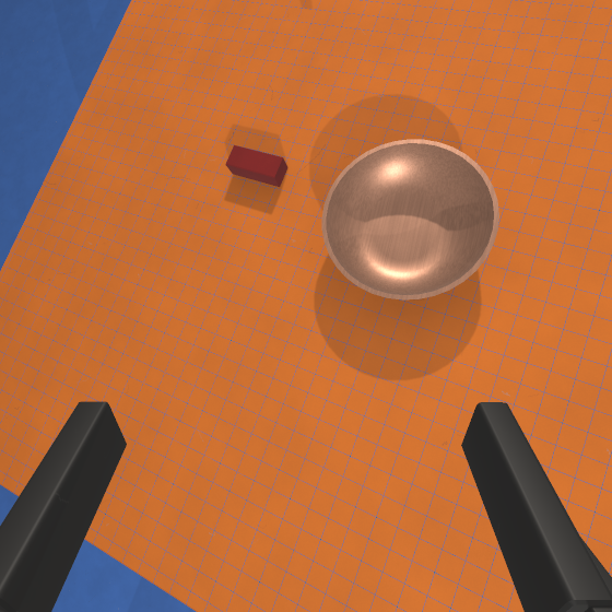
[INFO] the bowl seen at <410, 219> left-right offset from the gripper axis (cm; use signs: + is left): -7.7
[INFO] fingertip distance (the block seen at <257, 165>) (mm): 245
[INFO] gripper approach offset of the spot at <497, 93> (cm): 25.9
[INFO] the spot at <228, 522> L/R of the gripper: left
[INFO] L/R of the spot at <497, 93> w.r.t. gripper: right
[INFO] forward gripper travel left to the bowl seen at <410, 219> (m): 0.197
